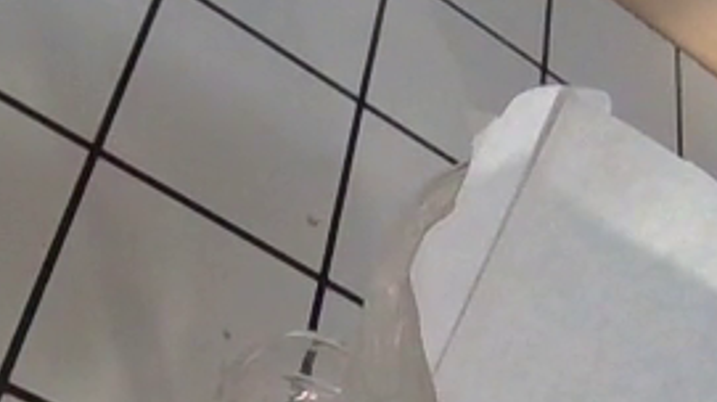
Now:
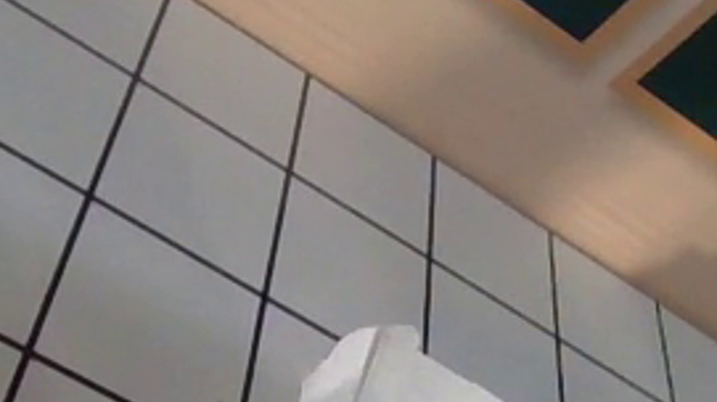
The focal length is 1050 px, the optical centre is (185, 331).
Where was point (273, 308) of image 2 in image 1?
[370, 115]
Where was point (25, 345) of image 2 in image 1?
[92, 142]
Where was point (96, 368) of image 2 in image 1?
[172, 173]
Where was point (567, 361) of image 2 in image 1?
hidden
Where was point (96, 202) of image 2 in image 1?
out of view
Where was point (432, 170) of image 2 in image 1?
out of view
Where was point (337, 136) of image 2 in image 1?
out of view
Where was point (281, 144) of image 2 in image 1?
out of view
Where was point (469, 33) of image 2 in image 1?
out of view
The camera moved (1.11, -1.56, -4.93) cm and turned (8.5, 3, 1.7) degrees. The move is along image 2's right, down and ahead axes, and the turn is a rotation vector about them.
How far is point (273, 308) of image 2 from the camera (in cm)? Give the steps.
In image 1: (370, 115)
Lens distortion: small
With the camera's turn undone = (370, 115) rotated by (-8.5, -3, -1.7) degrees = (307, 270)
Parallax in y = 270 − 308 = -38 px
Pixels from centre = 270 − 331 = -61 px
Depth = (focal length × move down − pixels from centre × move ahead) / parallax = (1050 × (-1.56) − (-61) × (-4.93)) / (-38) = (-1638 − 300.73) / (-38) = -1938.73 / (-38) = 51.0 cm
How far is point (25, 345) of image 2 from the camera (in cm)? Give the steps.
In image 1: (92, 142)
Lens distortion: small
With the camera's turn undone = (92, 142) rotated by (-8.5, -3, -1.7) degrees = (35, 303)
Parallax in y = 303 − 345 = -42 px
Pixels from centre = 303 − 331 = -28 px
Depth = (focal length × move down − pixels from centre × move ahead) / parallax = (1050 × (-1.56) − (-28) × (-4.93)) / (-42) = (-1638 − 138.04) / (-42) = -1776.04 / (-42) = 42.3 cm
